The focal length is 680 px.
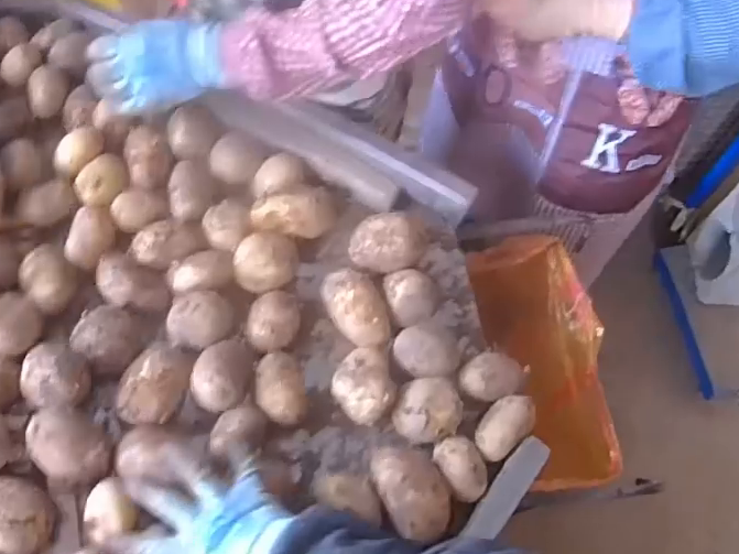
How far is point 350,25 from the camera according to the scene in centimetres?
52.9

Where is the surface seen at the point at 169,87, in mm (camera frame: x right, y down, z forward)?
(-184, -178, 592)

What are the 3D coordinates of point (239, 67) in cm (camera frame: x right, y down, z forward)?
(-11.4, -18.8, 57.5)

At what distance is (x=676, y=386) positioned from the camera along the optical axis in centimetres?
151.3

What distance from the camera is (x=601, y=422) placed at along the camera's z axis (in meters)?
0.715

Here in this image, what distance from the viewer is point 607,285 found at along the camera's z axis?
1.701 meters

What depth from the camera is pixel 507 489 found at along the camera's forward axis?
0.558m

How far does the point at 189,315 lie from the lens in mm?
582

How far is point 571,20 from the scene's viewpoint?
62.2cm

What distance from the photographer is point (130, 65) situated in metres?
0.577

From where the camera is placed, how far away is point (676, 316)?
1524 millimetres

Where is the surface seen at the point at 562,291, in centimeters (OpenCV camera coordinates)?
(22.9, 1.7, 77.8)
